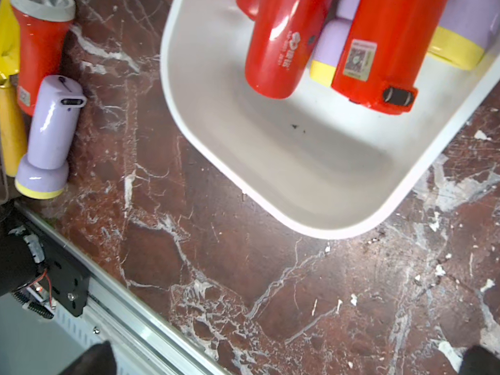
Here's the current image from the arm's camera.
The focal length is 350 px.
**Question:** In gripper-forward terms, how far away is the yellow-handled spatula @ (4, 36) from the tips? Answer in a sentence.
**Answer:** The yellow-handled spatula @ (4, 36) lies ahead of the gripper tips, along the gripper axis, by 31 cm.

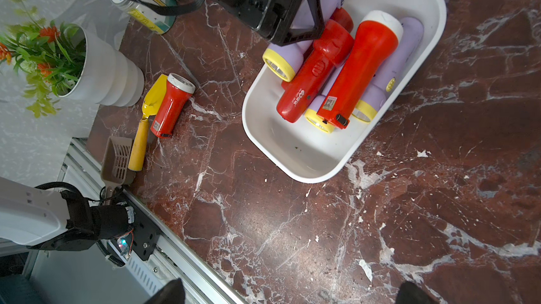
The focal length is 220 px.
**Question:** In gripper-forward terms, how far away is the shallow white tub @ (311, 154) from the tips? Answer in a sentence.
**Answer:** The shallow white tub @ (311, 154) lies ahead of the gripper tips, along the gripper axis, by 24 cm.

